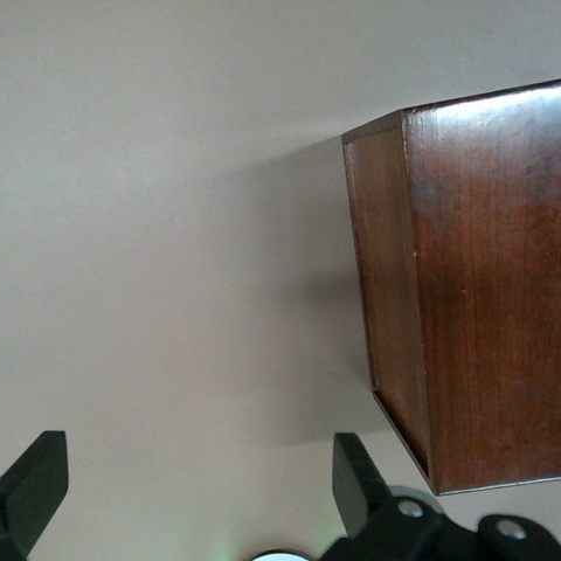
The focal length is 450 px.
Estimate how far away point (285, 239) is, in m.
0.58
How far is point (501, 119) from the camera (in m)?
0.34
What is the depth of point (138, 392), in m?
0.63
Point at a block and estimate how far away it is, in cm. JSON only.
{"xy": [475, 189], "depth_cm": 35.3}
